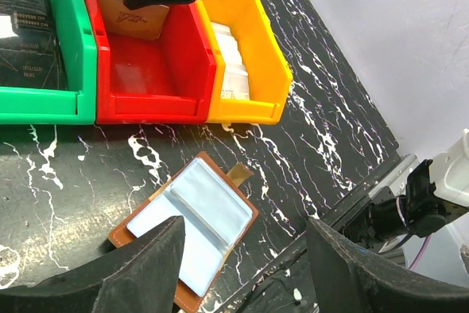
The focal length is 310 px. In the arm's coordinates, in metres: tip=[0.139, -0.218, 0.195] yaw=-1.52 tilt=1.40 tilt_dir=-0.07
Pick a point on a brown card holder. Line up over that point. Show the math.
Brown card holder: pixel (187, 300)
Where the gripper would land: (129, 283)
Error right in the image ~ 0.047 m
Error up in the image ~ -0.013 m
Image right, in the arm's axes = (cos(yaw), sin(yaw)) = (cos(-1.52), sin(-1.52)) = (0.051, -0.999)
Image up, in the arm's axes = (-sin(yaw), cos(yaw)) = (0.999, 0.051)
Move = error right * image right + error up * image up = 0.047 * (0.051, -0.999) + (-0.013) * (0.999, 0.051) = (-0.011, -0.048) m
New position = tip + move = (0.139, -0.218) + (-0.011, -0.048) = (0.128, -0.266) m
Length of the move = sqrt((-0.011)**2 + (-0.048)**2) = 0.049 m
Lined up before the move (within 0.02 m)? 0.049 >= 0.02, so no
